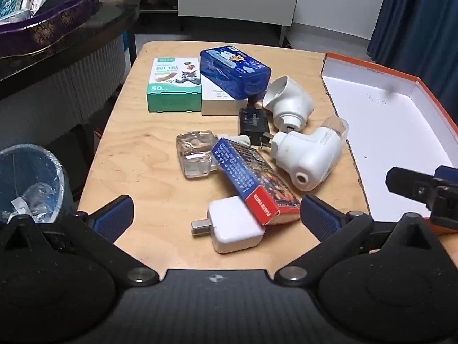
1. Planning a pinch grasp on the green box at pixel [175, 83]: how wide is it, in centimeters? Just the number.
6.8
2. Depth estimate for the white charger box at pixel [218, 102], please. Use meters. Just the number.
0.319
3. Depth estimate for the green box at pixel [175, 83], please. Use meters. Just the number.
0.325
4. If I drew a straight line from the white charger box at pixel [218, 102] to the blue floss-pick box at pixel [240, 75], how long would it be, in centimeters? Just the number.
4.4
